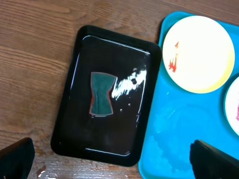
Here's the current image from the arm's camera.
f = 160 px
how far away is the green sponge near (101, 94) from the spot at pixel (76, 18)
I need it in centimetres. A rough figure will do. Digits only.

18

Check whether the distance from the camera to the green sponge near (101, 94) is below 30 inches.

yes

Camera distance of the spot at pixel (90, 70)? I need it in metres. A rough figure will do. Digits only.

0.36

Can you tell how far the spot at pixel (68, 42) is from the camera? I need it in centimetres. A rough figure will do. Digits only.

36

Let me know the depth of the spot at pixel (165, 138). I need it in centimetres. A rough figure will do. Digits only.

39

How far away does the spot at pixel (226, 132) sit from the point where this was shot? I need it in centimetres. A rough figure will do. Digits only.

42

